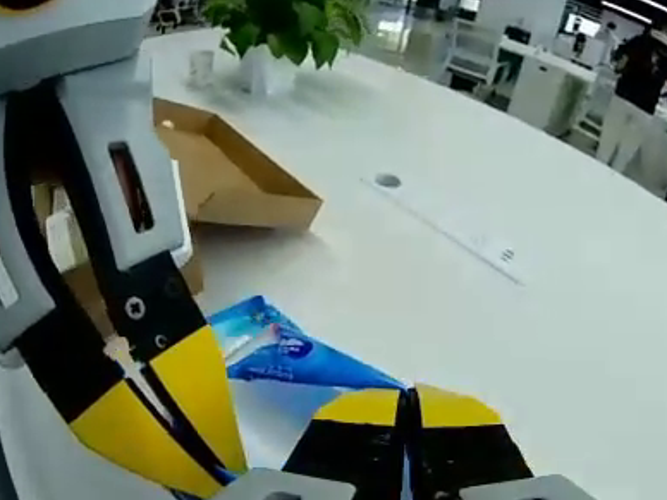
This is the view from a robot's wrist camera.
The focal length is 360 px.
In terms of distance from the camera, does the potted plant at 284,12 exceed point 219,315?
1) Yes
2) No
1)
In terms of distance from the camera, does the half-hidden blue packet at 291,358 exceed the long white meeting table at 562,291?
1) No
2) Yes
1)
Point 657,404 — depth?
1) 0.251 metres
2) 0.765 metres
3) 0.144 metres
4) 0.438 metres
1)
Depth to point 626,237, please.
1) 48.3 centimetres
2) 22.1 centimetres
1)
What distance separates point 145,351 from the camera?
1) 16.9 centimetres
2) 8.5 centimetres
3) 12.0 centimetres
2)
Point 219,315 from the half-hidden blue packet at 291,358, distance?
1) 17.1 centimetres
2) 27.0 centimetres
1)
